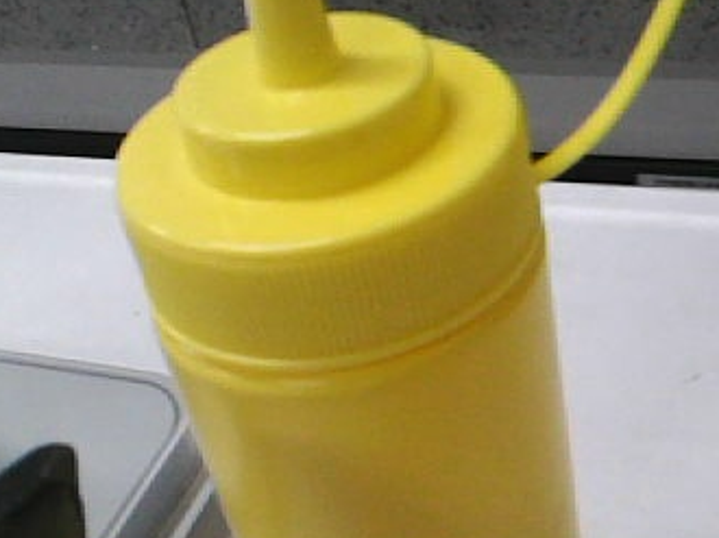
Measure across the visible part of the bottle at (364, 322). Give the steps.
Physical size ≈ 5.7 cm
Opposite edges: (168, 353), (547, 294)
Size in the image = √((547 − 168)² + (353 − 294)²) = 384 px
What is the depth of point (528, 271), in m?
0.158
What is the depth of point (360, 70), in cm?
15.0
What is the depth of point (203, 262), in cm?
14.1
